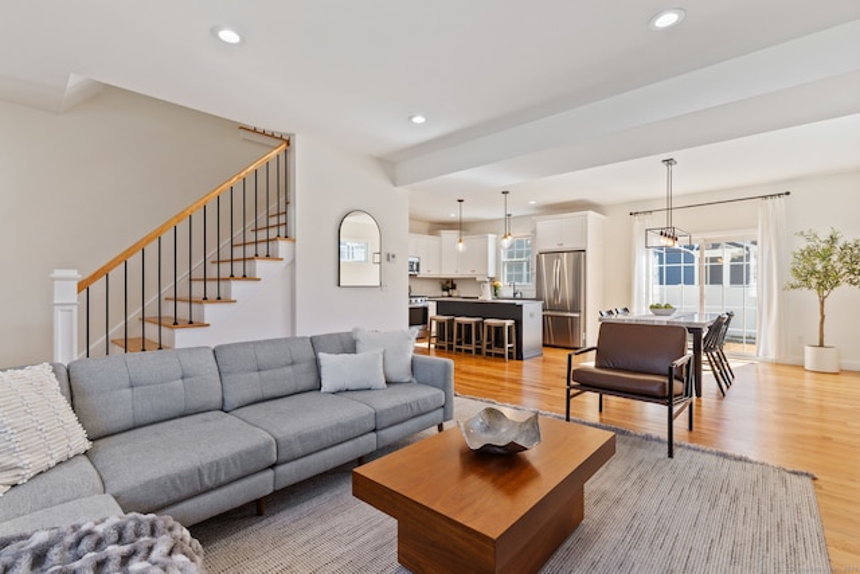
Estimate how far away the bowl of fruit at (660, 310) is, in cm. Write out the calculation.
Edges: (649, 309), (675, 309)
Physical size: about 34.5 cm
Size in pixels = 675 - 649 = 26 px
Focal length: about 410 px
Depth = focal length * physical size / size in pixels = 410 * 34.5 / 26 = 544.0 cm
